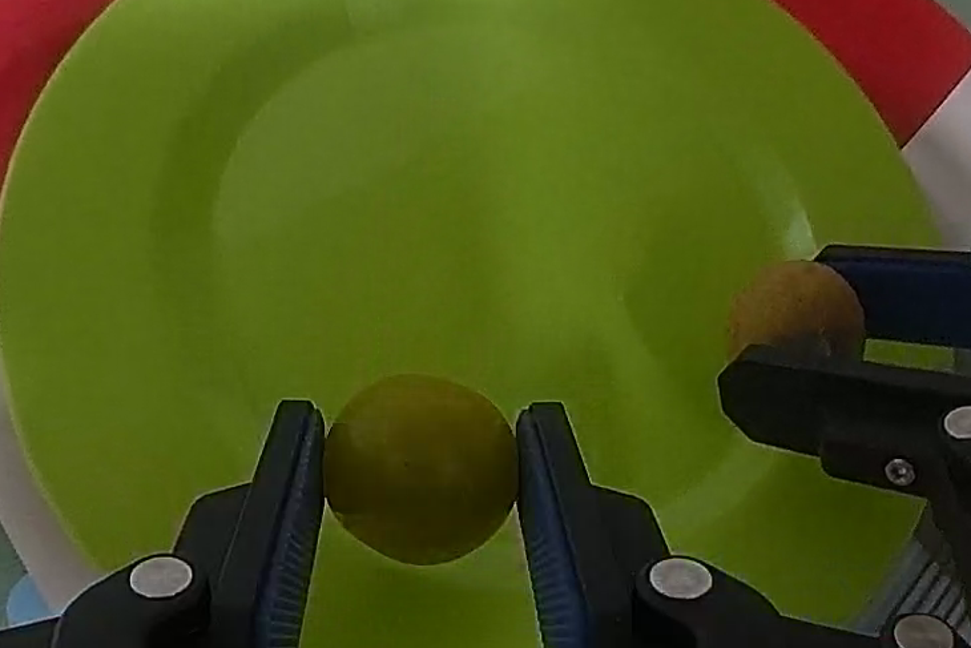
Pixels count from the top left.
Operator: Discarding the one that sits lower in the picture, which of the yellow-green round fruit at (x=416, y=458) or the brownish-yellow fruit at (x=794, y=302) is kept?
Robot: the brownish-yellow fruit
Operator: Always grabbing the leftmost remaining item in view, which of the brownish-yellow fruit at (x=794, y=302) or the yellow-green round fruit at (x=416, y=458) gets picked second?
Robot: the brownish-yellow fruit
Operator: Which side edge of the image is the yellow-green round fruit at (x=416, y=458) not nearer to than the brownish-yellow fruit at (x=794, y=302), right or left?
Robot: right
